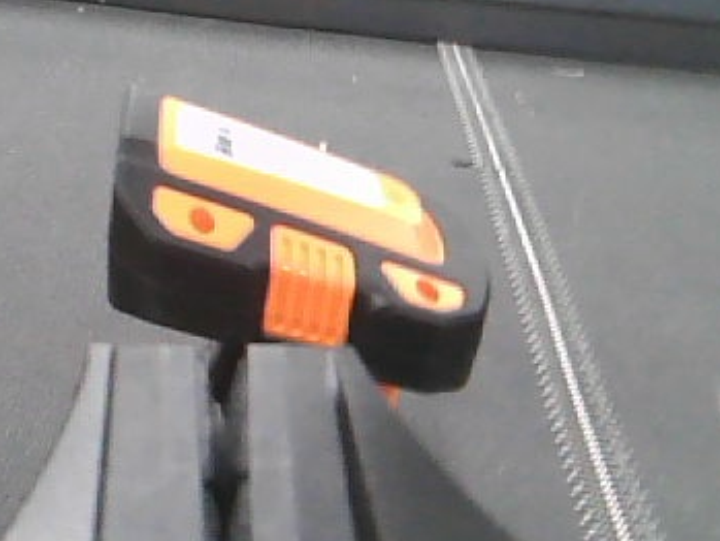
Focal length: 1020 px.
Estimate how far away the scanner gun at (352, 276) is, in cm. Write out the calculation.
Actual size ≈ 9.4 cm
Edges: (114, 192), (484, 323)
Size in pixels = √((484 − 114)² + (323 − 192)²) = 393 px
Depth = focal length × actual size ÷ size in pixels = 1020 × 9.4 ÷ 393 = 24.4 cm
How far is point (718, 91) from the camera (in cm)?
78.8
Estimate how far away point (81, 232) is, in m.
0.543
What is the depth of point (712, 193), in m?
0.639
